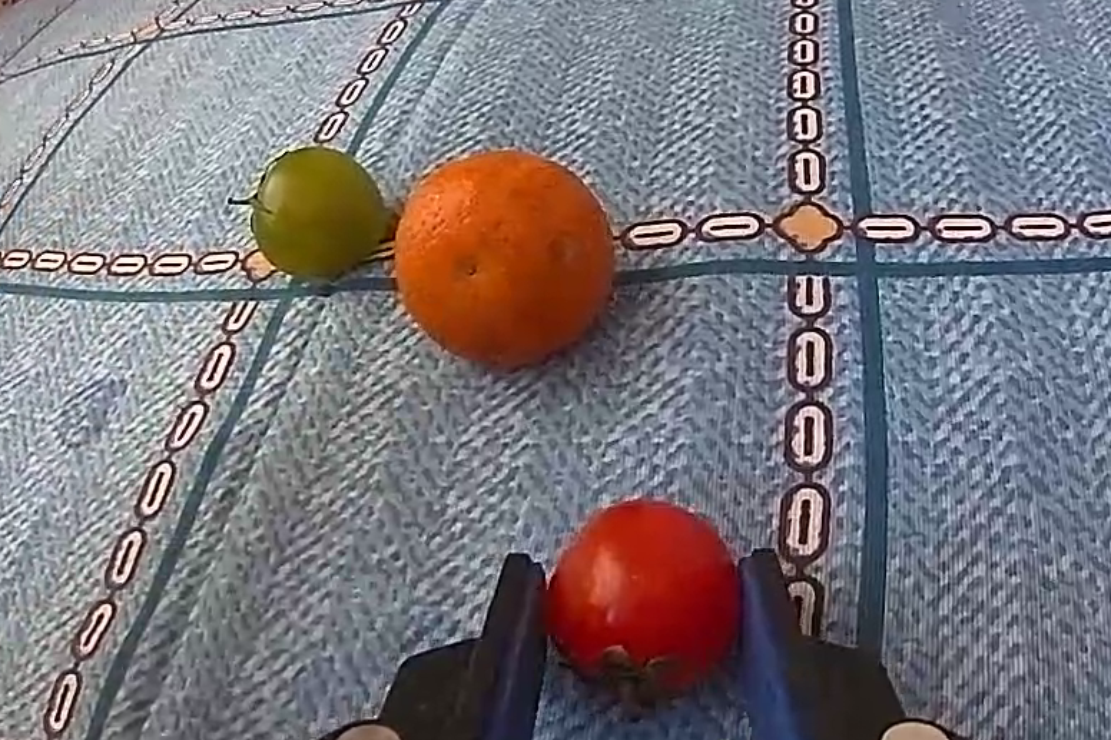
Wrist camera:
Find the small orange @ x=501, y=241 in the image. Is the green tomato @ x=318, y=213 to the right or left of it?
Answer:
Left.
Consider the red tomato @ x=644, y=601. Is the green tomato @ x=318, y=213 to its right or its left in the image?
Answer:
Left.
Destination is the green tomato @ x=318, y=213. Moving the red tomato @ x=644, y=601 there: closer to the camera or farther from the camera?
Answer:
Farther.
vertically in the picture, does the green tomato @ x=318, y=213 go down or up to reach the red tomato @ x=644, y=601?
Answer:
Down.
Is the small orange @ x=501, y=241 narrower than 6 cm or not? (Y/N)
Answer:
Y.
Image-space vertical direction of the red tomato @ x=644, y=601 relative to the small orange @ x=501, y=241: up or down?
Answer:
Down.
